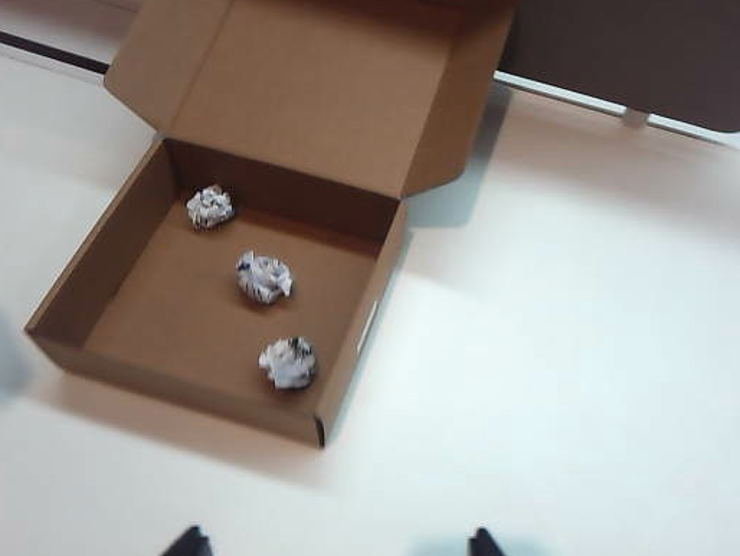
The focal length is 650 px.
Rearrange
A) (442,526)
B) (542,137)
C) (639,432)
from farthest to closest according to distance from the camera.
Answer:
(542,137) > (639,432) > (442,526)

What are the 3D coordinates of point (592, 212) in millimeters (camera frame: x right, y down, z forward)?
(192, -57, 558)

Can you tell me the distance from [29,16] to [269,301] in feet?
1.421

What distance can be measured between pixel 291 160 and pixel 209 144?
66 millimetres

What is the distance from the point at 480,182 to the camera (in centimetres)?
57.7

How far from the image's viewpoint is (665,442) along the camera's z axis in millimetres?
451

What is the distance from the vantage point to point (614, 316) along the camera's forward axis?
0.505 m

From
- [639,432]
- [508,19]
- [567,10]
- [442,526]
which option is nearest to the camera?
[442,526]

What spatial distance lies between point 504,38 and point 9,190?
42.5cm

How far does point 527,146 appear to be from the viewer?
59.8cm

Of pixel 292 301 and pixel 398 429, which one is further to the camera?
pixel 292 301

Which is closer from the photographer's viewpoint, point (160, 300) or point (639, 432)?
point (639, 432)

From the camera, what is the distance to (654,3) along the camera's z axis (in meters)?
0.503

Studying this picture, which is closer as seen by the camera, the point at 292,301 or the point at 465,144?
the point at 465,144

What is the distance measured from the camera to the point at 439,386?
1.561 ft

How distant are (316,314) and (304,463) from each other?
0.375ft

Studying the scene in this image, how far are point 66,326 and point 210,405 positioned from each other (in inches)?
4.71

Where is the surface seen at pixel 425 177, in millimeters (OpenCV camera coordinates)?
(41, -73, 480)

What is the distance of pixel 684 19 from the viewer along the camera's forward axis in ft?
1.652

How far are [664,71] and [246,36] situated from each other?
13.74 inches

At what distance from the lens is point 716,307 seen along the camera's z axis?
50.7 centimetres

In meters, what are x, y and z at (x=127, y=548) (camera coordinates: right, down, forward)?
(-0.154, 0.172, 0.421)

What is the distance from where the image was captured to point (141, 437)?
1.507ft
